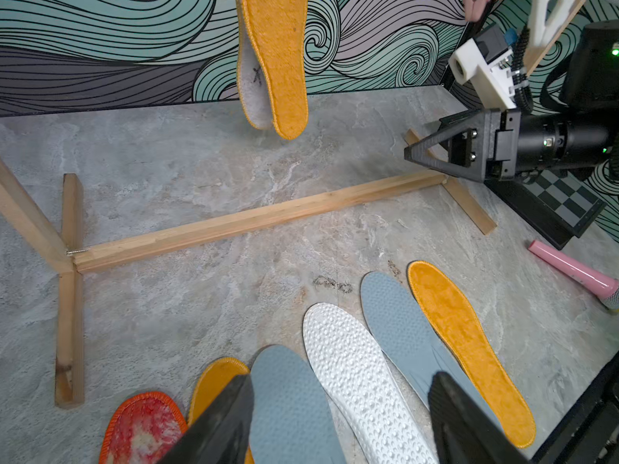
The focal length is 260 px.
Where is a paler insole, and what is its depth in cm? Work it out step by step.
Location: (342, 350)
Endpoints: (336, 404), (391, 376)
Apparent span = √((391 − 336)² + (404 − 376)²) = 62 px
Real span ≈ 7.2 cm
Depth = focal length × real span ÷ apparent span = 260 × 7.2 ÷ 62 = 30.2 cm
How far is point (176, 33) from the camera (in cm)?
45.5
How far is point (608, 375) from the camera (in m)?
0.379
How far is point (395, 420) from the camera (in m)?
0.286
